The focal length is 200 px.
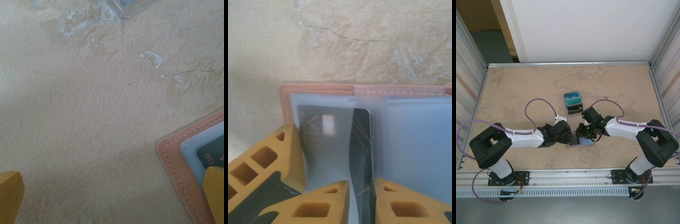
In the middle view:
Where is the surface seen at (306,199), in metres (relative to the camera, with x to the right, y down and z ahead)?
(-0.012, 0.031, 0.073)

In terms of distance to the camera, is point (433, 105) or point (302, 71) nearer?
point (433, 105)

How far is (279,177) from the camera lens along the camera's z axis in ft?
0.322

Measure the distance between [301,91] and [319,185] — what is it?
0.062 meters

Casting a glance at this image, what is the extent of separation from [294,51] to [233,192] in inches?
3.16

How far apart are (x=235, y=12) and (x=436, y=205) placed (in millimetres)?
167

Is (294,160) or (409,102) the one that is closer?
(409,102)

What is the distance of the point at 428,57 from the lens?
80 millimetres

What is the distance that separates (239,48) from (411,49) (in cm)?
12.9

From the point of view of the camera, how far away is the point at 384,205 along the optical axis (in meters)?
0.066

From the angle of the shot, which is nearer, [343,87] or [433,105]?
[433,105]

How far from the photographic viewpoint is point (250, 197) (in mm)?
90

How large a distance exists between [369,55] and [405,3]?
1.03 inches

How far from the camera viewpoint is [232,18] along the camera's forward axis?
15.2cm

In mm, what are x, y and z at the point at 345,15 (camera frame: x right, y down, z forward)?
(2, -46, 98)

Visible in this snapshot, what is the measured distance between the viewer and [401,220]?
0.188 ft

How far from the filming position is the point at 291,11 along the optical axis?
0.386ft

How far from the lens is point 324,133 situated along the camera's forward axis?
12.2 cm

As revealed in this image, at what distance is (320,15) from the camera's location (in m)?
0.106

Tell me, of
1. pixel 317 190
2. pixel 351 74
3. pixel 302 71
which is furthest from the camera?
pixel 302 71

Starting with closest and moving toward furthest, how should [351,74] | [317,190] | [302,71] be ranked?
[317,190], [351,74], [302,71]

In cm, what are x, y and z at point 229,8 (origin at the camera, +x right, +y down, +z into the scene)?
(-7.7, -7.2, 15.1)

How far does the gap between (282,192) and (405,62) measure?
0.277ft
